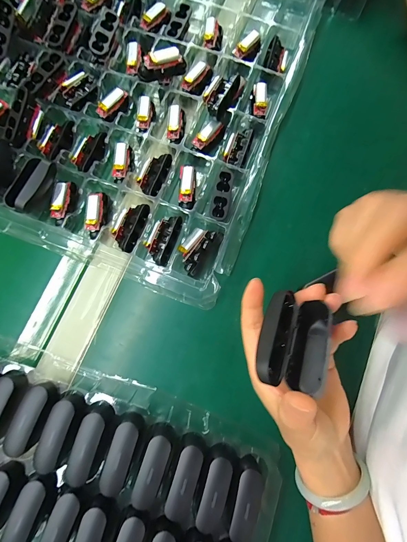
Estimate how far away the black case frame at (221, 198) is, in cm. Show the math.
Endpoints: (227, 170), (217, 220)
Physical span ≈ 5.9 cm
Span in pixels = √((227 − 217)² + (220 − 170)²) = 51 px
Focal length ≈ 270 px
Depth = focal length × physical span ÷ span in pixels = 270 × 5.9 ÷ 51 = 31.2 cm
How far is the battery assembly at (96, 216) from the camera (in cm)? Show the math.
Endpoints: (98, 192), (93, 239)
Physical span ≈ 5.5 cm
Span in pixels = √((98 − 93)² + (239 − 192)²) = 47 px
Depth = focal length × physical span ÷ span in pixels = 270 × 5.5 ÷ 47 = 31.6 cm
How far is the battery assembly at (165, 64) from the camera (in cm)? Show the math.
Endpoints: (140, 66), (186, 66)
Physical span ≈ 5.5 cm
Span in pixels = 186 − 140 = 46 px
Depth = focal length × physical span ÷ span in pixels = 270 × 5.5 ÷ 46 = 32.3 cm
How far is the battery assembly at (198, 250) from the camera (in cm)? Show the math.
Endpoints: (213, 230), (195, 279)
Physical span ≈ 5.9 cm
Span in pixels = √((213 − 195)² + (279 − 230)²) = 52 px
Depth = focal length × physical span ÷ span in pixels = 270 × 5.9 ÷ 52 = 30.6 cm
